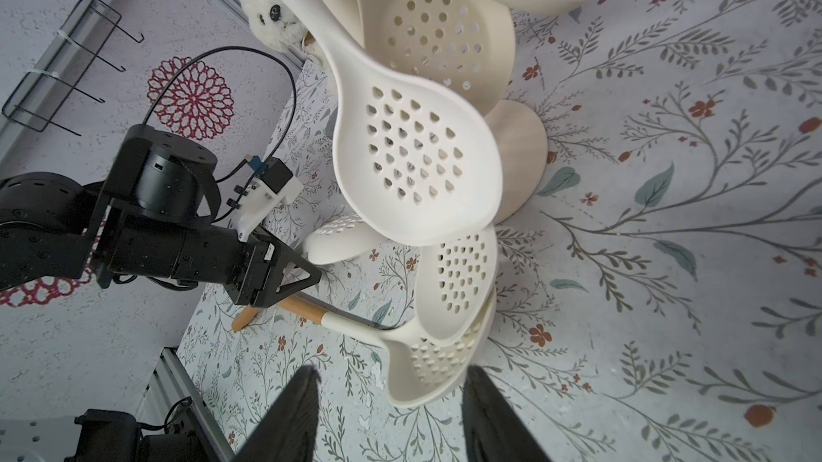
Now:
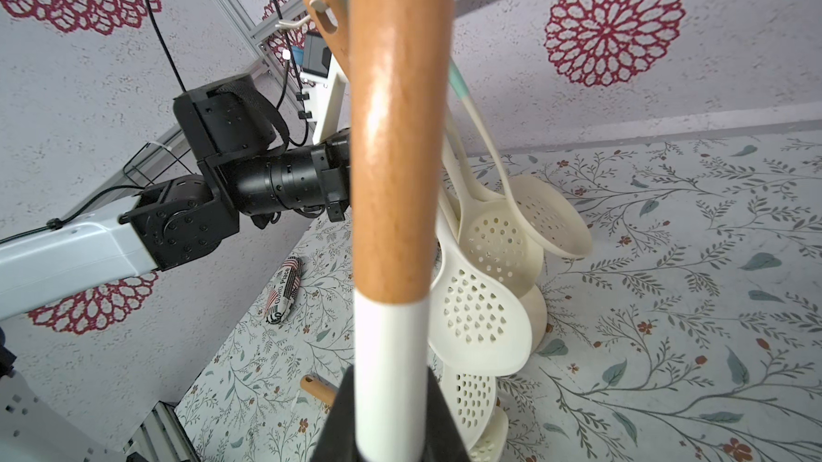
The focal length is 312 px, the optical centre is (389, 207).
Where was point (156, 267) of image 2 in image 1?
moved
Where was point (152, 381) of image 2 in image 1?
[149, 331]
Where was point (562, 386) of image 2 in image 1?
[575, 227]
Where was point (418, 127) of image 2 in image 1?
moved
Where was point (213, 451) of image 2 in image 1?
[208, 384]
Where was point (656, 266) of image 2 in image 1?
[718, 12]
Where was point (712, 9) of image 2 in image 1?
out of view
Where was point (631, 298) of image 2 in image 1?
[676, 75]
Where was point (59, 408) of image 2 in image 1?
[56, 375]
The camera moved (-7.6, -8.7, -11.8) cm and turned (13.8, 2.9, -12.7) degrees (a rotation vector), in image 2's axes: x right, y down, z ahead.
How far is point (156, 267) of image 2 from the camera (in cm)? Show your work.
In image 1: it moved, so can't triangulate
Depth ≈ 27.3 cm
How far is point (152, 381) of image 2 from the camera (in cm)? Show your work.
In image 1: (149, 331)
Lens distortion: small, but non-square pixels can throw off triangulation
Depth ≈ 69.6 cm
